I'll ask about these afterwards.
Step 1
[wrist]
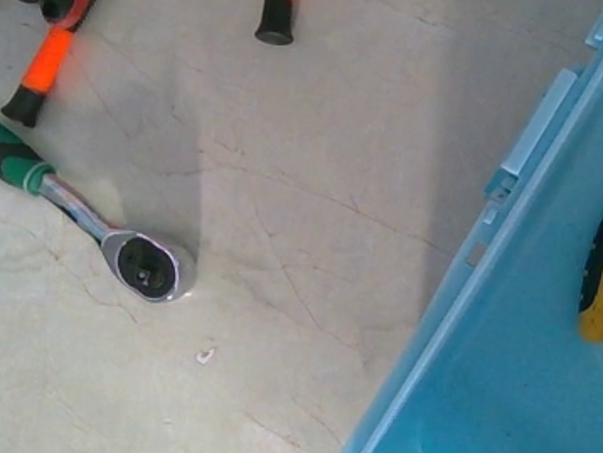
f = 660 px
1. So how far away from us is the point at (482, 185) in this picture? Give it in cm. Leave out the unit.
25.1
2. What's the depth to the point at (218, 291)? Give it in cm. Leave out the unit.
29.0
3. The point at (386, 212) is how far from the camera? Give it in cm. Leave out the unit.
26.5
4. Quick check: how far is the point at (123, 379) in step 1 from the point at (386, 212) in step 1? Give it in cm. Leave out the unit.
14.2
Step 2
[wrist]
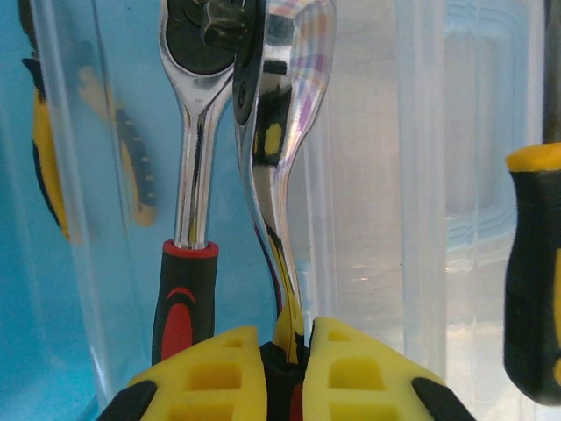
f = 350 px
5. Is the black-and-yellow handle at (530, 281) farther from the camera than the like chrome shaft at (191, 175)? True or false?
false
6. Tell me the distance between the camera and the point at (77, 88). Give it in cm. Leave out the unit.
17.8
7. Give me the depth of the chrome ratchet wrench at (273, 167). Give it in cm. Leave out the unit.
8.1
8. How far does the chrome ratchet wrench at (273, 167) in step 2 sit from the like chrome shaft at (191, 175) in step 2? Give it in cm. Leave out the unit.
3.5
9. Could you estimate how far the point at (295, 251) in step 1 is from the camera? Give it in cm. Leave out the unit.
27.8
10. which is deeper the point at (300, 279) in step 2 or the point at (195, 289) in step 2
point at (300, 279) in step 2
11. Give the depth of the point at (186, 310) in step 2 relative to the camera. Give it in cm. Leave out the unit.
10.6
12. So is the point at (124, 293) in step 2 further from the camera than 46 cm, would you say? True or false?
false
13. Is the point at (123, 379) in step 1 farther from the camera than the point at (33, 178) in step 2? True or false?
true
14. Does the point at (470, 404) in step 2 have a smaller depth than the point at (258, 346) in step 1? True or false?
true
